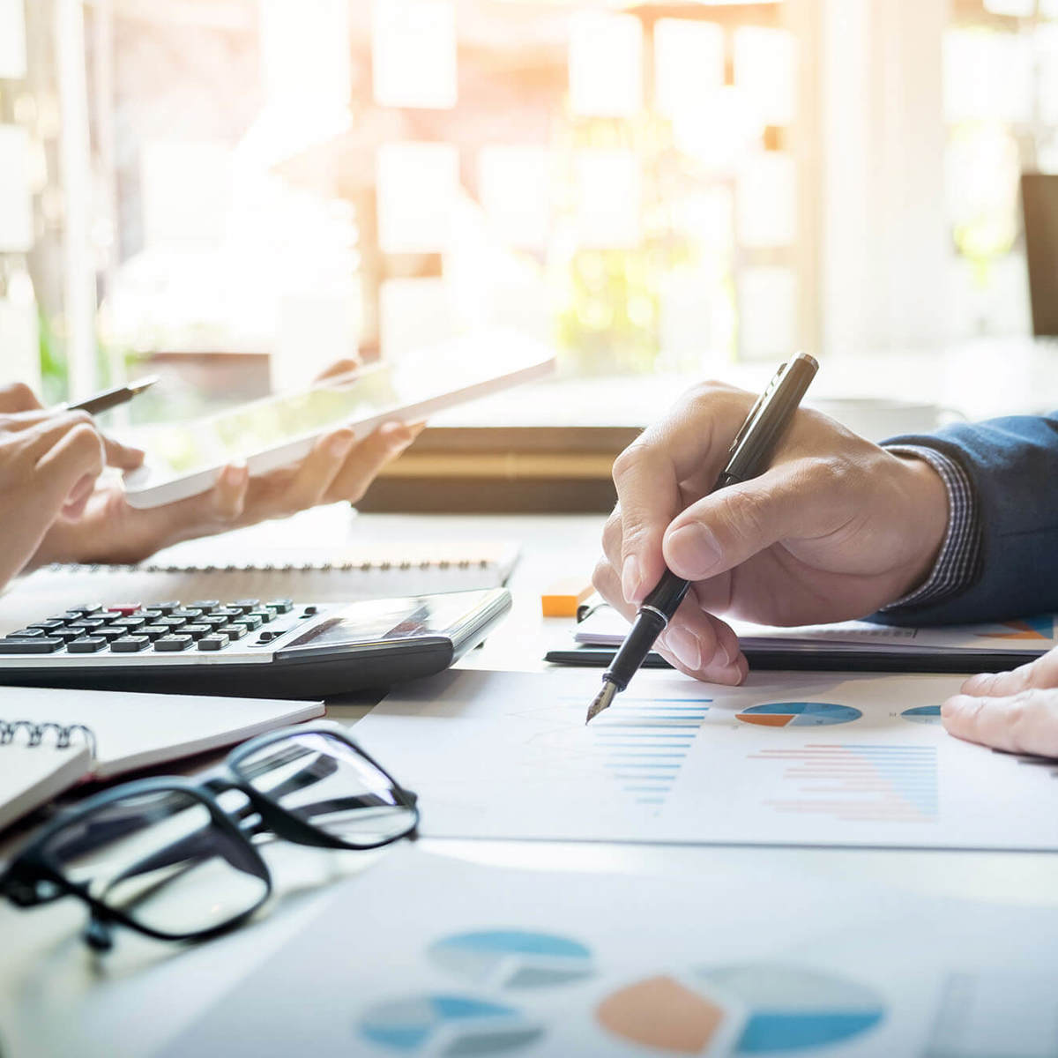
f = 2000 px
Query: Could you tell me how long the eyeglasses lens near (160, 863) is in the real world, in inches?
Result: Estimated 2.1 in.
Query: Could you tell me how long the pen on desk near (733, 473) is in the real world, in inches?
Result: Estimated 5.6 in.
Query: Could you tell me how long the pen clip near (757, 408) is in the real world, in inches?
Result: Estimated 1.5 in.
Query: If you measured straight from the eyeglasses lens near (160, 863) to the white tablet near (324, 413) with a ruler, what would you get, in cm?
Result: Looks like 41.3 cm.
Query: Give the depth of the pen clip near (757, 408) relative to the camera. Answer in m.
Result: I'd say 0.688 m.
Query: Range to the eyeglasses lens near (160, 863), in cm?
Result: Roughly 49.9 cm.
